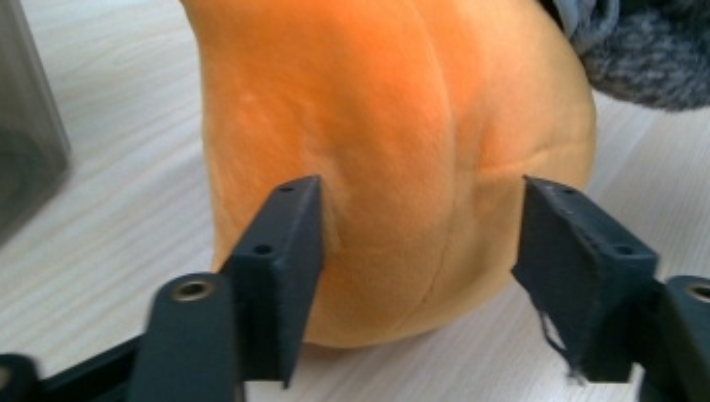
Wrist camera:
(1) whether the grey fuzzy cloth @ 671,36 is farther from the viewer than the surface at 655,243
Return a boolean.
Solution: False
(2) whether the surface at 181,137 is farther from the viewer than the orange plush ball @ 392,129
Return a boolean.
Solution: True
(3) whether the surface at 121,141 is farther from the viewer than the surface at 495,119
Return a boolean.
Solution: True
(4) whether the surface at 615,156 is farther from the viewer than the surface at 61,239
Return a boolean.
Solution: True
